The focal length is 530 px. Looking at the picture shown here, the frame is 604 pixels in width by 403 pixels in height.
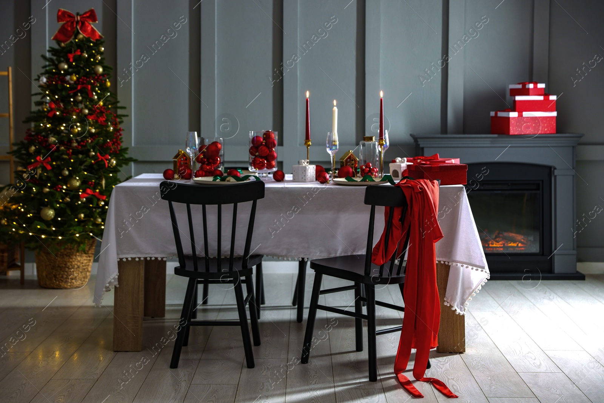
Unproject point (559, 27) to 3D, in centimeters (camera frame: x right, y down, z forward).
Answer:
(194, -132, 402)

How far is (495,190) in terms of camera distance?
156 inches

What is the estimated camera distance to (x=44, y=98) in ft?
11.9

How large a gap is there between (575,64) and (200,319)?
3.30 meters

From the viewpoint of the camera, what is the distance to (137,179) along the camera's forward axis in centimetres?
279

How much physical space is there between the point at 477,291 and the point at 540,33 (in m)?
2.55

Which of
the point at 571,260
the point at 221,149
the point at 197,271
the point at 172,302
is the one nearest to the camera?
the point at 197,271

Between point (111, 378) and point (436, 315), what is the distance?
54.6 inches

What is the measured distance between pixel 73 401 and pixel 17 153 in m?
2.18

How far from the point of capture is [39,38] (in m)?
3.92

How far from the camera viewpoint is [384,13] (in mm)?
4012

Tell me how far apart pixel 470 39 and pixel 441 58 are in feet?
0.87

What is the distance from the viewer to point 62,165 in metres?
3.46

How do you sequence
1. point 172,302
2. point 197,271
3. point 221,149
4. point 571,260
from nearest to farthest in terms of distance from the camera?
point 197,271 → point 221,149 → point 172,302 → point 571,260

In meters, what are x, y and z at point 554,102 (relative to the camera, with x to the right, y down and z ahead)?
(1.84, -0.72, 3.88)

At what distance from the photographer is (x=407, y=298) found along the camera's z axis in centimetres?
219

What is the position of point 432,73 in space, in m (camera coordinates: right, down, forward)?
(0.99, -0.97, 4.05)

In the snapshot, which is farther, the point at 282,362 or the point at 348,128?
the point at 348,128

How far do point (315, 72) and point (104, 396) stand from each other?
2751mm

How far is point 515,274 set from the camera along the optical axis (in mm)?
3861

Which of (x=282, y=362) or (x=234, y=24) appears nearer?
(x=282, y=362)

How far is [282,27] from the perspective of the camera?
398cm
